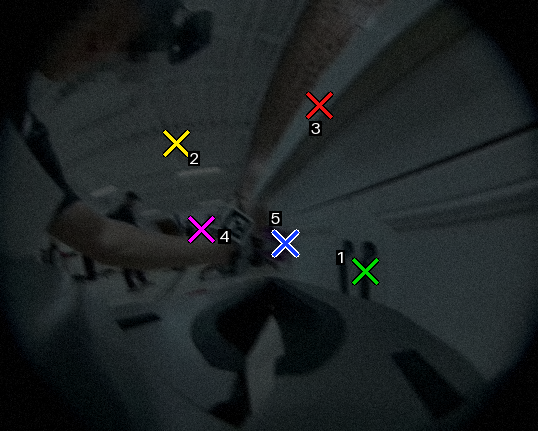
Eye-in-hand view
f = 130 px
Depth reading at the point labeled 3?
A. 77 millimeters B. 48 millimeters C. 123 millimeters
C
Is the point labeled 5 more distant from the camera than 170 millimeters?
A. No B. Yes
B
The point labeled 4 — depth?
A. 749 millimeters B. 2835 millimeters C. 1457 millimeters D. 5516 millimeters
D
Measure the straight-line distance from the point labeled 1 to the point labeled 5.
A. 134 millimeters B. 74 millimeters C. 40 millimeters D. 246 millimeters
D
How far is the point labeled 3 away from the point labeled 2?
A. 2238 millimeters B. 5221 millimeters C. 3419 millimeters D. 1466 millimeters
C
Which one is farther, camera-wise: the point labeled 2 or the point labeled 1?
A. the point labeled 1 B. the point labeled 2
B
